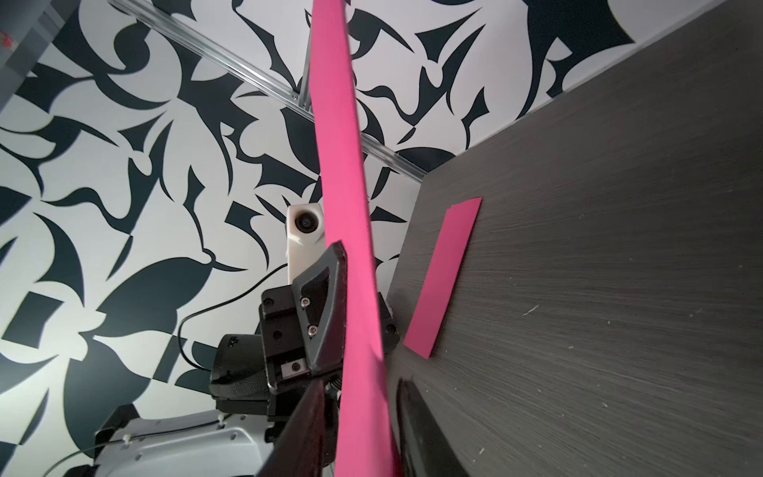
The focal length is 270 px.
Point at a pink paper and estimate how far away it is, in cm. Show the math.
Pixel: (462, 212)
Edge pixels: (416, 352), (465, 201)
Apparent span = √((465 - 416)² + (352 - 201)²) = 159 px
Physical span ≈ 30.7 cm
Depth = focal length · physical span / apparent span = 270 · 30.7 / 159 = 52.1 cm
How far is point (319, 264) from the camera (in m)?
0.171
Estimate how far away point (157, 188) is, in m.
0.619
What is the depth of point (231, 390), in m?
0.242
